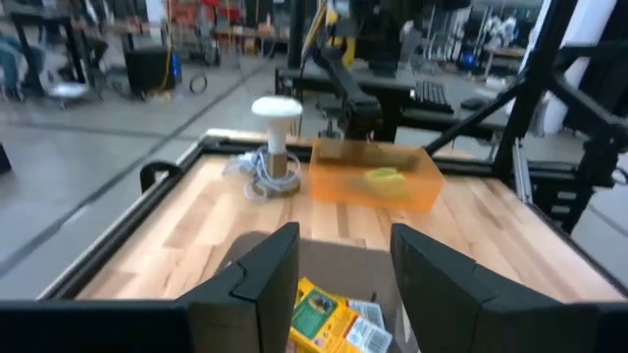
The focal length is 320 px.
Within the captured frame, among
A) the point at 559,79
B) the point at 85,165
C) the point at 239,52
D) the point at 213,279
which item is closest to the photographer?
the point at 213,279

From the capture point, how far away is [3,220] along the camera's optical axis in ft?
5.257

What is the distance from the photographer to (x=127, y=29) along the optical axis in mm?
3520

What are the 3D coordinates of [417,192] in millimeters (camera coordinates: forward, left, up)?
(594, -188, -25)

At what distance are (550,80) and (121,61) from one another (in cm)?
431.0

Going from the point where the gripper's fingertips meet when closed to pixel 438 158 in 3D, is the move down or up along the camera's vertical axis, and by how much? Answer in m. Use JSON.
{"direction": "up", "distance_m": 0.072}

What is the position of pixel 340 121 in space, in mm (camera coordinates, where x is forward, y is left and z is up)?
(739, -54, 136)

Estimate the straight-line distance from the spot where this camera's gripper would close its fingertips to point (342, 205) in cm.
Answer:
47.1

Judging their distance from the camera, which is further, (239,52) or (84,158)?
(239,52)

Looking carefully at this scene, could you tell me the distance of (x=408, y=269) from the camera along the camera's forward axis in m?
0.090

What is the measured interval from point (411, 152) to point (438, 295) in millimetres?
683

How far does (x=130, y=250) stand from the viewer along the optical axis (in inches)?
16.72

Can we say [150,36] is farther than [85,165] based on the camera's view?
Yes

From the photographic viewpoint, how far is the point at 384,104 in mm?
1028

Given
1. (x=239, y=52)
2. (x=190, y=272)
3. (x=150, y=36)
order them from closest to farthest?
(x=190, y=272)
(x=150, y=36)
(x=239, y=52)

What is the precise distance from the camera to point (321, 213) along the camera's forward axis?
547 millimetres

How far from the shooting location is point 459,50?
3528mm

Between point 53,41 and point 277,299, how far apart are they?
168.59 inches

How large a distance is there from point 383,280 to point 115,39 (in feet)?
14.318

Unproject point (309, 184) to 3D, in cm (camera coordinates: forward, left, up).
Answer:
(62.7, 1.4, -1.1)

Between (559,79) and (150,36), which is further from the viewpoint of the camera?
(150,36)

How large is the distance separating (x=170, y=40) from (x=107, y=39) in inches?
25.79

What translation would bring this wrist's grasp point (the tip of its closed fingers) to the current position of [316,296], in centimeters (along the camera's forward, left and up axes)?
(24.4, 1.1, -11.2)

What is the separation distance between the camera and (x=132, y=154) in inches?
92.28

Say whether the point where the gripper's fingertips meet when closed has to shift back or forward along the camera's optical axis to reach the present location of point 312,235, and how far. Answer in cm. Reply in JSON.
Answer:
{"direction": "forward", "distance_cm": 38.2}

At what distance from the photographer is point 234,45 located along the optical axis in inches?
162.75

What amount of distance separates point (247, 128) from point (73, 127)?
1422 mm
